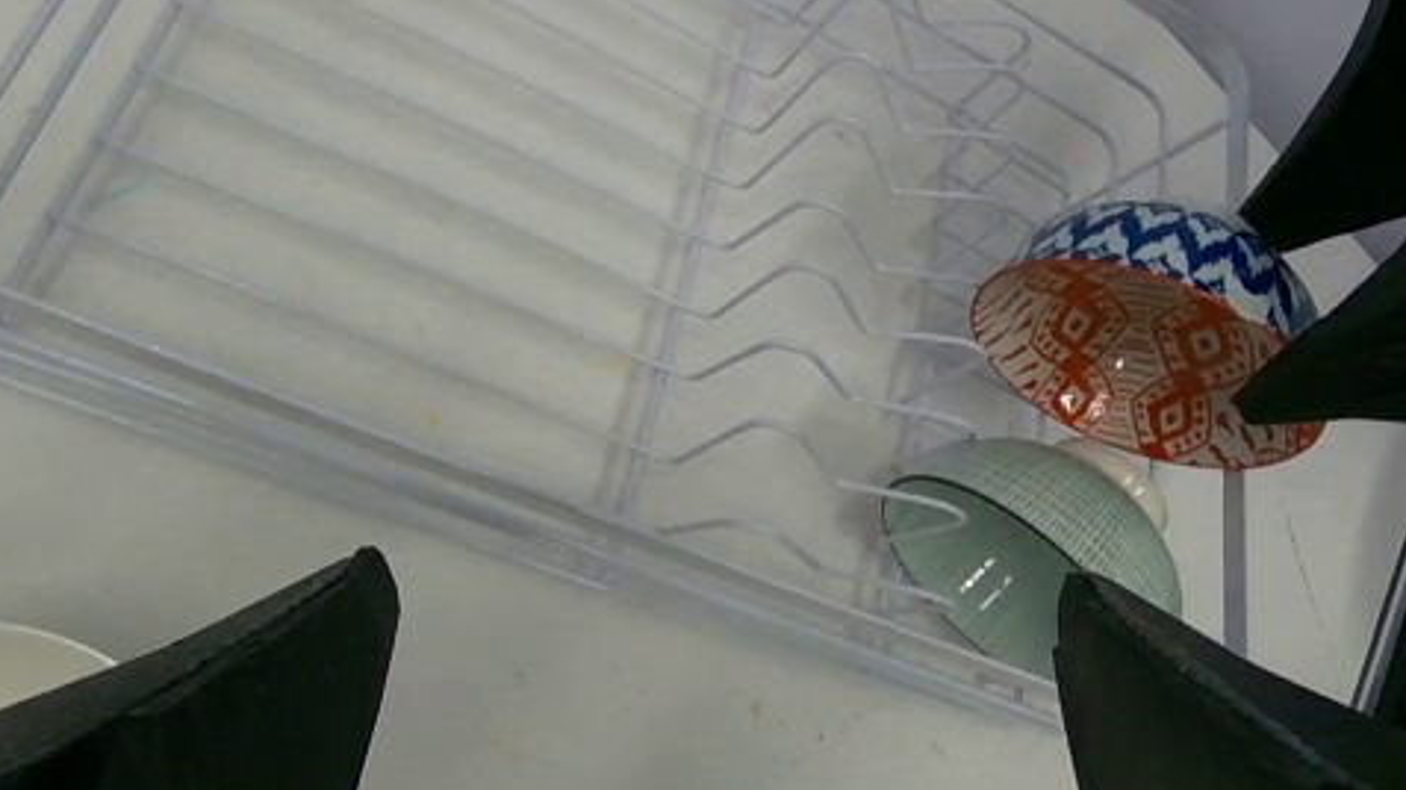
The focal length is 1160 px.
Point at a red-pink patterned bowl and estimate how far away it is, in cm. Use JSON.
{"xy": [1136, 358], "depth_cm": 35.1}
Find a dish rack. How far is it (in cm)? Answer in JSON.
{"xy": [514, 145], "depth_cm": 44.0}
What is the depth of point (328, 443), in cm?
37.3
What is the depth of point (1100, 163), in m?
0.609
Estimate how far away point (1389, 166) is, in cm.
33.3
